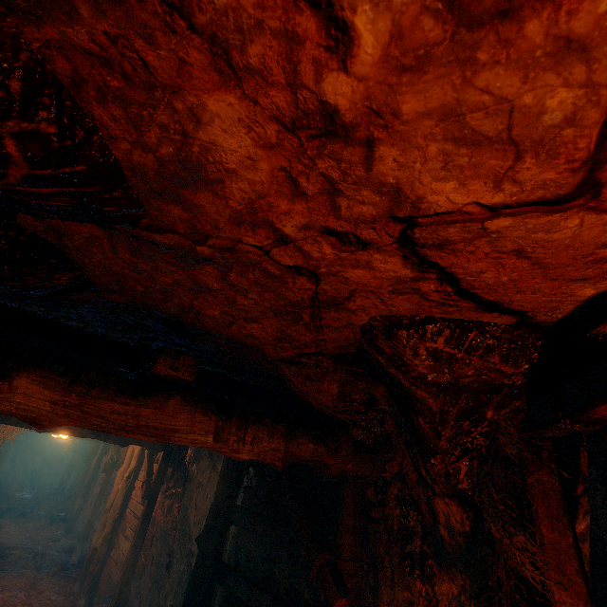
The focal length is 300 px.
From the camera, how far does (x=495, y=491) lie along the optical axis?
2057 mm

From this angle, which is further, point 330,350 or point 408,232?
point 330,350

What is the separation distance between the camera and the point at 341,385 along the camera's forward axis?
2.70 meters

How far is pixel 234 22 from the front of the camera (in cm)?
76

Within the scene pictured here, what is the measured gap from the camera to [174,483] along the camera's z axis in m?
7.73

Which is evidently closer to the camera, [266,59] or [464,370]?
[266,59]

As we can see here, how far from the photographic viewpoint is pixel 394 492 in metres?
2.84

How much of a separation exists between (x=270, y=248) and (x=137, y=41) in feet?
2.91

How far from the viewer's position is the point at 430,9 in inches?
24.4

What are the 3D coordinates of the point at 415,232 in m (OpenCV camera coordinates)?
(0.46, -0.29, 1.24)

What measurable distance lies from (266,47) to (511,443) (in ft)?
8.68

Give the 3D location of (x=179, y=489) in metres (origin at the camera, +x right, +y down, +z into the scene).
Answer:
(-3.05, 4.60, 7.48)

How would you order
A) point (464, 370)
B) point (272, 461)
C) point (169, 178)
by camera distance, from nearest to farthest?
1. point (169, 178)
2. point (464, 370)
3. point (272, 461)

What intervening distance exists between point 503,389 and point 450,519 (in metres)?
1.14

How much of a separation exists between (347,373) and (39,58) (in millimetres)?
2483

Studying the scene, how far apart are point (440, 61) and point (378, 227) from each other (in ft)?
2.04

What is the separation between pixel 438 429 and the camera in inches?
85.9

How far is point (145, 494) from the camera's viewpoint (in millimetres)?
6855

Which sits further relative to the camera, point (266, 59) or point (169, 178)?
point (169, 178)

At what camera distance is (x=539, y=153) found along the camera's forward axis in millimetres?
796

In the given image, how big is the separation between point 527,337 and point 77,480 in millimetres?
25820

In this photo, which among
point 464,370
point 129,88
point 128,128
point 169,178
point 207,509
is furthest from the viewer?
point 207,509

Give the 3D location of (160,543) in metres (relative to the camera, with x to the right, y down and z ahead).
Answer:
(-3.45, 5.81, 7.33)
